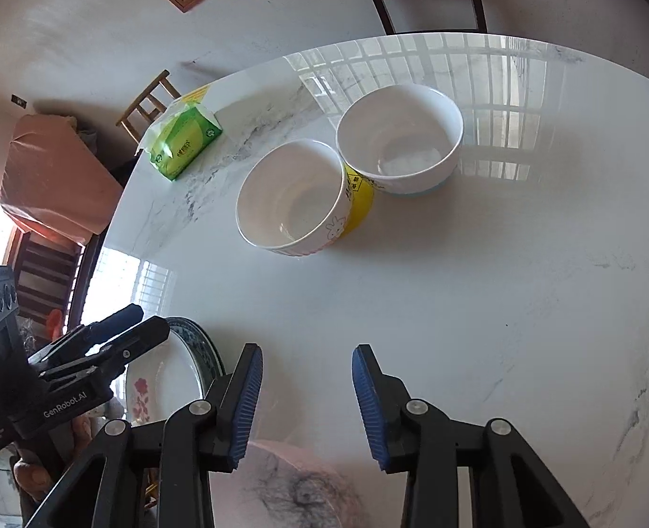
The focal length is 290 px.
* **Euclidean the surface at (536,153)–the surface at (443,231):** 138 millimeters
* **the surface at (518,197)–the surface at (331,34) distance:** 1007 millimeters
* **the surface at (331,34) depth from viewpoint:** 833 millimeters
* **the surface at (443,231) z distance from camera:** 242 millimeters
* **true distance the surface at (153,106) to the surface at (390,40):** 1376 millimeters
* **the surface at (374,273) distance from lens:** 259 millimeters
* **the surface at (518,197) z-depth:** 219 millimeters
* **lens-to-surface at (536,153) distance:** 219 millimeters
